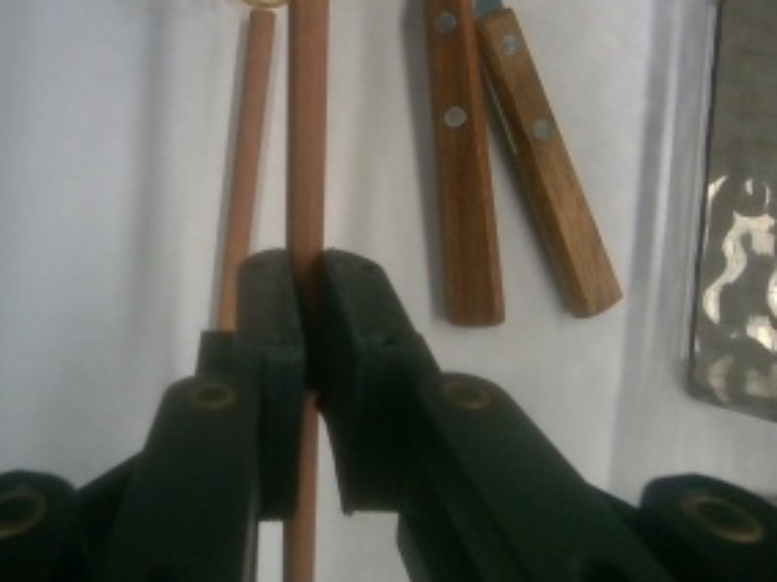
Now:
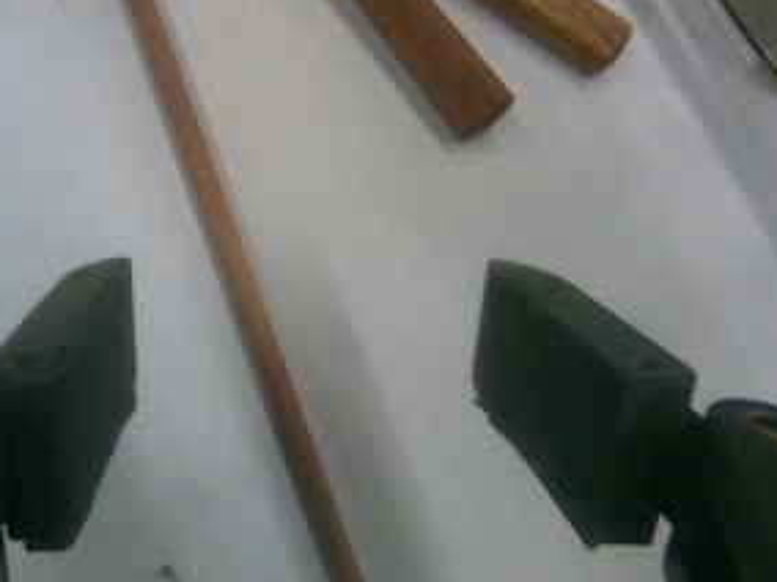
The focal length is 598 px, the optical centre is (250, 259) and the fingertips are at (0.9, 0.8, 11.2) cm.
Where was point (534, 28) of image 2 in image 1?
[555, 260]
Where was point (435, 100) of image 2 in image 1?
[447, 282]
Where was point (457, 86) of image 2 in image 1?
[470, 284]
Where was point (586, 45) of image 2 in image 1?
[581, 298]
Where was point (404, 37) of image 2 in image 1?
[455, 223]
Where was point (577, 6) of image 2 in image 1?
[595, 264]
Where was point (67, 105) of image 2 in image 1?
[146, 127]
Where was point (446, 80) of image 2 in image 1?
[465, 275]
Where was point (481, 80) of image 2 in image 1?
[490, 296]
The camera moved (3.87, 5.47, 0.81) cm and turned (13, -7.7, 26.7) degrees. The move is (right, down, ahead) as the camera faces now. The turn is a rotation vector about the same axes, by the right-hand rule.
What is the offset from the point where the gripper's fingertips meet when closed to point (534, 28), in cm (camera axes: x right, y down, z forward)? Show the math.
Match in image 1: (555, 260)
Lens distortion: small
With the camera's turn undone = (555, 260) rotated by (-13, 7.7, -26.7) degrees = (658, 229)
Shift in y = 229 - 28 = 201 px
Pixels from centre = 229 - 259 = -30 px
Depth = (focal length * move down - pixels from centre * move ahead) / shift = (598 * 5.47 - (-30) * 0.81) / 201 = (3271.06 - (-24.3)) / 201 = 3295.36 / 201 = 16.4 cm
Right of the camera = (x - centre x) * depth / focal length = (534 - 250) * 16.4 / 598 = 7.8 cm
Down from the camera = (y - centre y) * depth / focal length = (28 - 259) * 16.4 / 598 = -6.3 cm
From the fingertips = (right, down, depth) - fingertips = (7.8, -6.3, 16.4) - (0.9, 0.8, 11.2) = (6.9, -7.1, 5.2) cm
Between the fingers? no
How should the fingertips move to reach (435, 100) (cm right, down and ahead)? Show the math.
Match in image 1: (447, 282)
Lens distortion: small
With the camera's turn undone = (447, 282) rotated by (-13, 7.7, -26.7) degrees = (563, 303)
Shift in y = 303 - 100 = 203 px
Pixels from centre = 303 - 259 = 44 px
Depth = (focal length * move down - pixels from centre * move ahead) / shift = (598 * 5.47 - 44 * 0.81) / 203 = (3271.06 - 35.64) / 203 = 3235.42 / 203 = 15.9 cm
Right of the camera = (x - centre x) * depth / focal length = (435 - 250) * 15.9 / 598 = 4.9 cm
Down from the camera = (y - centre y) * depth / focal length = (100 - 259) * 15.9 / 598 = -4.2 cm
From the fingertips = (right, down, depth) - fingertips = (4.9, -4.2, 15.9) - (0.9, 0.8, 11.2) = (4.0, -5.0, 4.7) cm
Between the fingers? no
